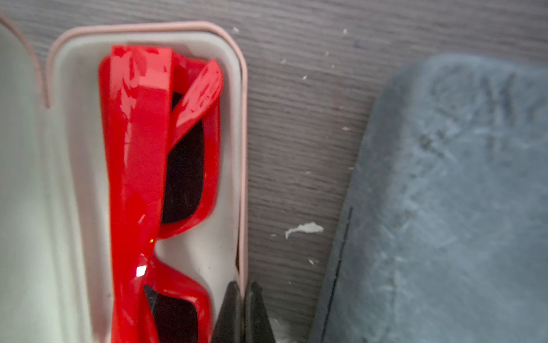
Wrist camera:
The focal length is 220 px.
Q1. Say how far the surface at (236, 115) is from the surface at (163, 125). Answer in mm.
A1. The surface at (163, 125) lies at a distance from the surface at (236, 115) of about 25 mm.

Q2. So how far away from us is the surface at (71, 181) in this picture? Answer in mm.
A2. Along the camera's viewing axis, the surface at (71, 181) is 81 mm out.

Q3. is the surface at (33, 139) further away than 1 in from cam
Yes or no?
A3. yes

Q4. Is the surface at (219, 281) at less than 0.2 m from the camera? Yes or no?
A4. yes

